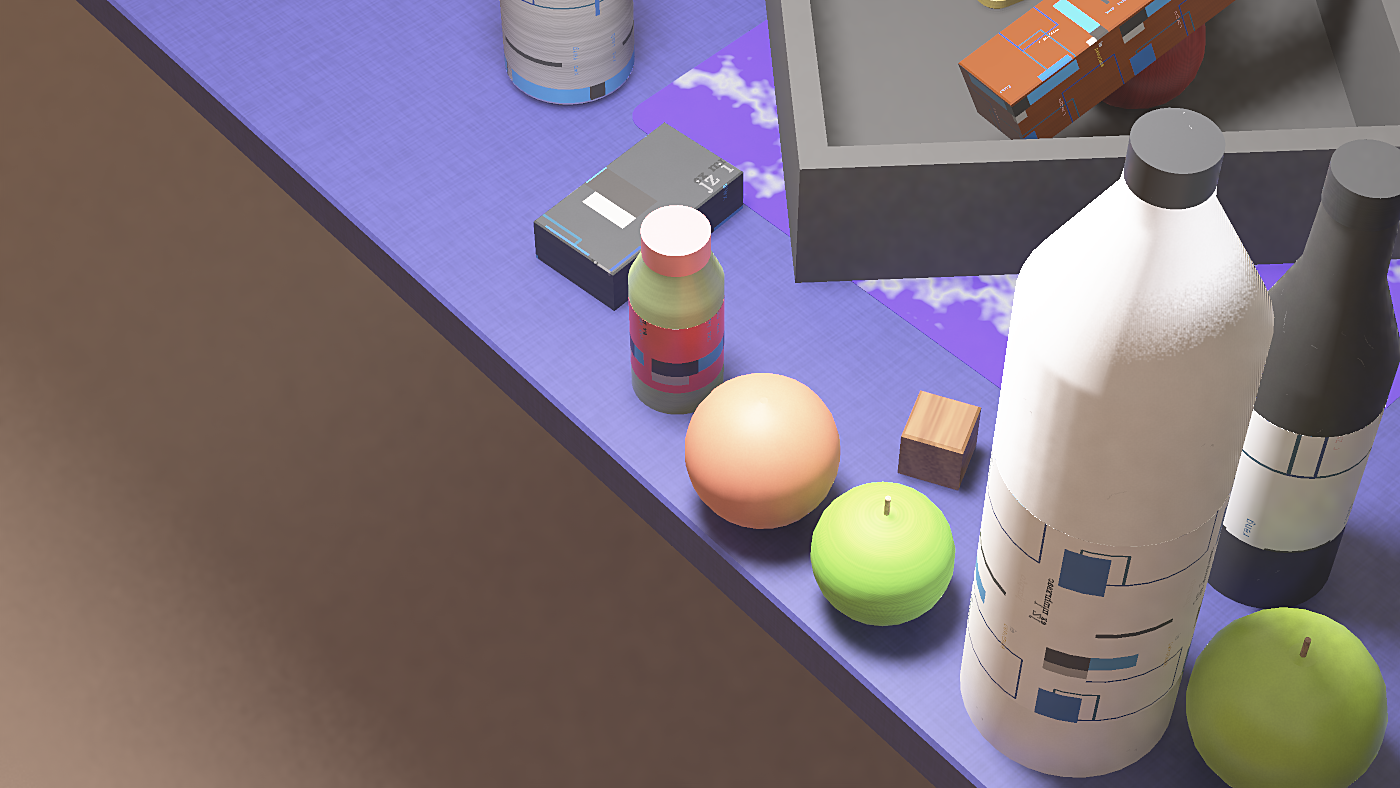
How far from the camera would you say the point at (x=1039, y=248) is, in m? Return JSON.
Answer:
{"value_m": 0.851}
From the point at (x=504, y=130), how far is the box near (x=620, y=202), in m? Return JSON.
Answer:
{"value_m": 0.100}
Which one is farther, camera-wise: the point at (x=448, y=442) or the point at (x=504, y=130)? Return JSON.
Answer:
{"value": "point at (x=448, y=442)"}
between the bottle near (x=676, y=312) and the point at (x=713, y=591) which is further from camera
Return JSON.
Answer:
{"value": "point at (x=713, y=591)"}
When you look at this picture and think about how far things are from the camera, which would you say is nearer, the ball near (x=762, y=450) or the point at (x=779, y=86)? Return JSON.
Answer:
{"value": "ball near (x=762, y=450)"}
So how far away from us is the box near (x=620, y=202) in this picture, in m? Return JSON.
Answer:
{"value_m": 1.164}
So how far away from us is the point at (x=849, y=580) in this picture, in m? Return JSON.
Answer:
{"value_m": 1.006}
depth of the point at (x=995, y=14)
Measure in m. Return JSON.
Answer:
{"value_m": 1.283}
